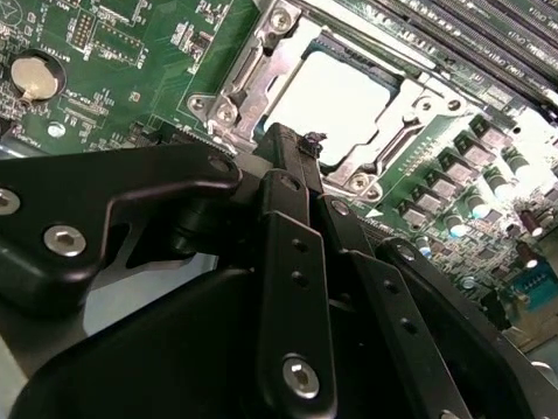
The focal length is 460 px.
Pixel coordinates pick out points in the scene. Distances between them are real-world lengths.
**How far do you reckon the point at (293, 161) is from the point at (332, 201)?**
approximately 18 mm

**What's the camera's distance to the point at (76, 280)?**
approximately 66 mm

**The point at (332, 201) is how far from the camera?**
approximately 130 mm

